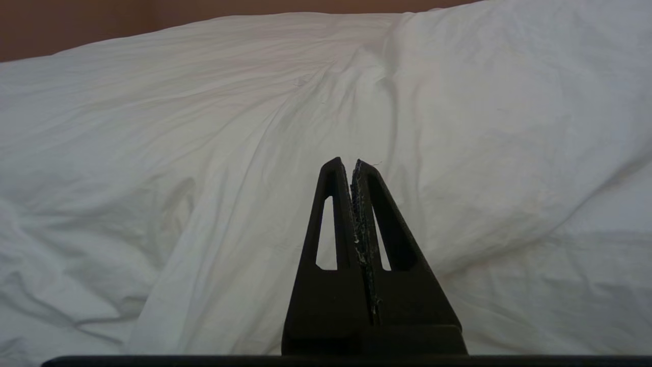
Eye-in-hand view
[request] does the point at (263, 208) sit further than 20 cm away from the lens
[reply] Yes.
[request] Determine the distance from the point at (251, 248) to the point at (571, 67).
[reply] Roughly 41.0 cm.
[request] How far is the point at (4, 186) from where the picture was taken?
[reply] Roughly 39.9 cm.
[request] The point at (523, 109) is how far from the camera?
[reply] Roughly 34.2 cm.
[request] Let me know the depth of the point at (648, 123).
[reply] Roughly 32.2 cm.
